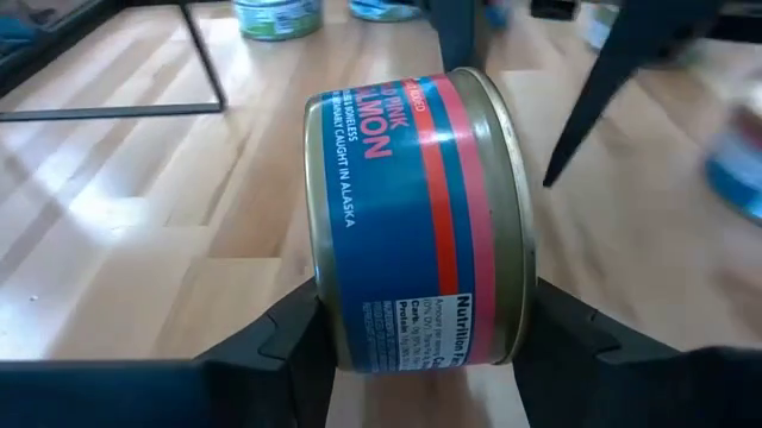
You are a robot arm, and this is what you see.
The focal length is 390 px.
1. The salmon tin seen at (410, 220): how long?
around 6.9 cm
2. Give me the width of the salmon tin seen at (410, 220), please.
around 4.5 cm
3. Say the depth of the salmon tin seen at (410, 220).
around 7.6 cm
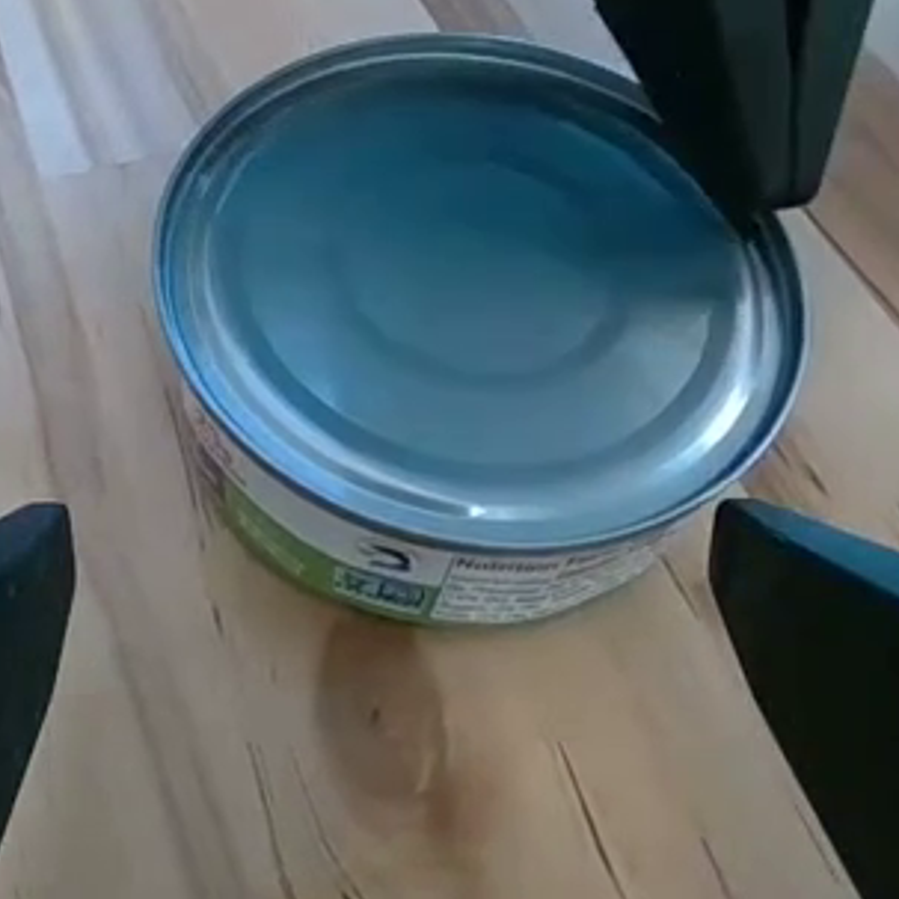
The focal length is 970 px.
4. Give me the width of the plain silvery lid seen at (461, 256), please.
around 7.5 cm
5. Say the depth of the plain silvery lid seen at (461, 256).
around 12.1 cm
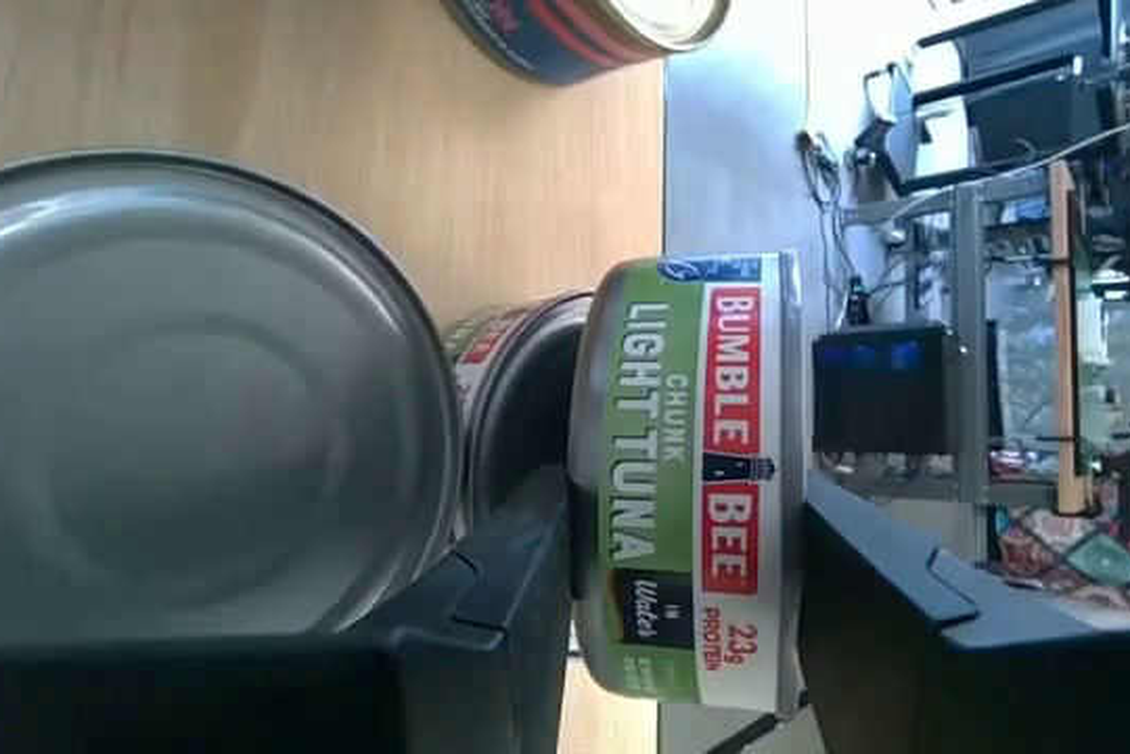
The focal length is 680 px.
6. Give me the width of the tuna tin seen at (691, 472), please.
around 2.9 cm
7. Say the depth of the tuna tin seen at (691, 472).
around 8.4 cm
